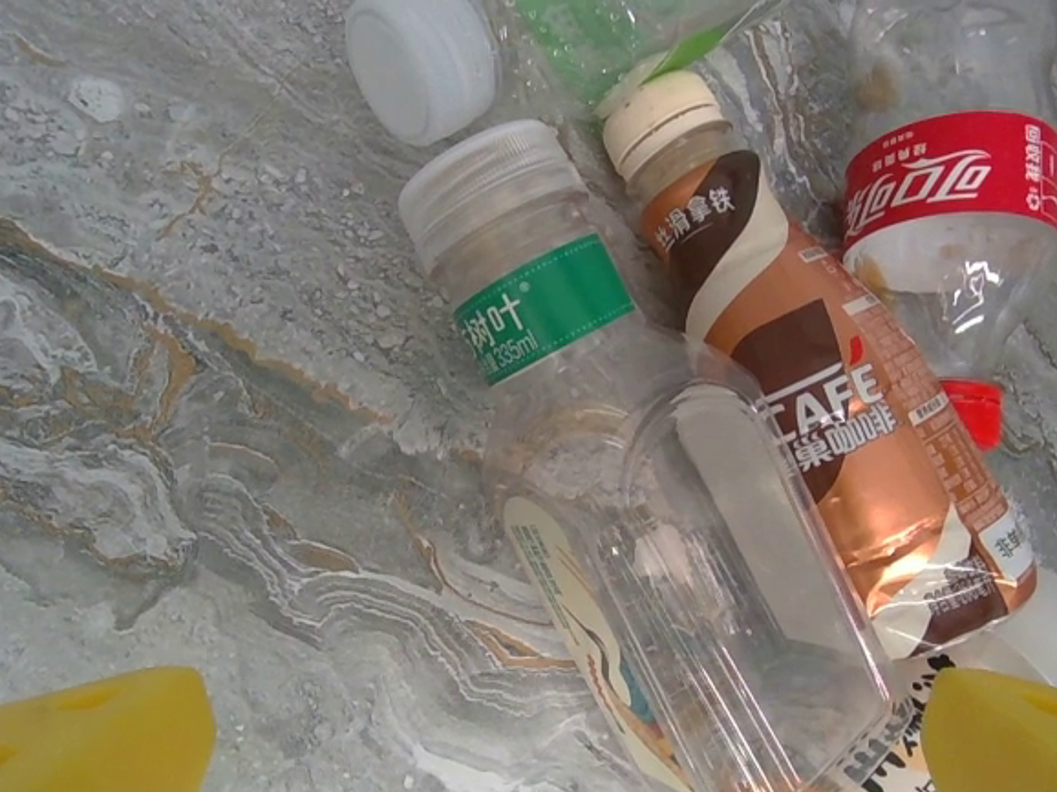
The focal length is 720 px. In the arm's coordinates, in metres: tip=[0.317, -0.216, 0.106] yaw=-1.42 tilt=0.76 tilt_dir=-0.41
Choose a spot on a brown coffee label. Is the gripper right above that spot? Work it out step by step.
Brown coffee label: pixel (918, 520)
Spot straight below the gripper: (398, 644)
Error right in the image ~ 0.109 m
Error up in the image ~ 0.030 m
Image right, in the arm's axes = (cos(yaw), sin(yaw)) = (cos(-1.42), sin(-1.42)) = (0.150, -0.989)
Image up, in the arm's axes = (-sin(yaw), cos(yaw)) = (0.989, 0.150)
Move = error right * image right + error up * image up = 0.109 * (0.150, -0.989) + 0.030 * (0.989, 0.150) = (0.046, -0.103) m
Goal = tip + move = (0.317, -0.216) + (0.046, -0.103) = (0.363, -0.319) m
Length of the move = sqrt(0.046**2 + (-0.103)**2) = 0.113 m
Lined up (within 0.02 m)? 0.113 >= 0.02, so no
